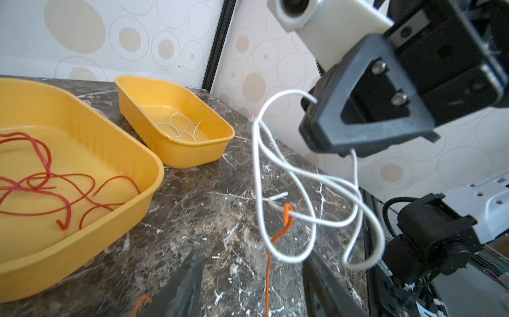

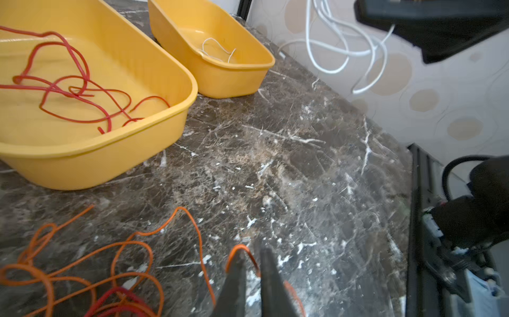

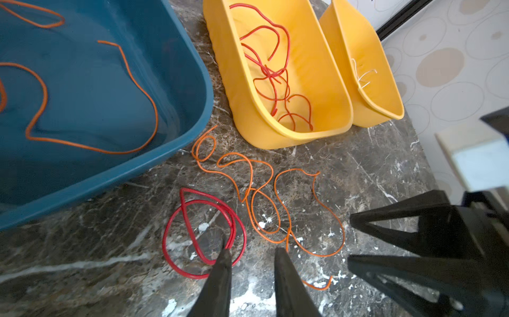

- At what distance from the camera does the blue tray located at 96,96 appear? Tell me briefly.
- It's 14.9 cm away.
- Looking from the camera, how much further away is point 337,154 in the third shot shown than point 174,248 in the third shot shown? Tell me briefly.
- That's about 15.5 cm.
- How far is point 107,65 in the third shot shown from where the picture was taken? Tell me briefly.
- Roughly 16.0 cm from the viewpoint.
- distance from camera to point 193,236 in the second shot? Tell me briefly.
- Around 16.6 cm.
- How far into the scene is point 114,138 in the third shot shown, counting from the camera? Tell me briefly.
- It's 14.7 cm away.
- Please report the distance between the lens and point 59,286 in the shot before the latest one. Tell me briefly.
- Maybe 11.9 cm.
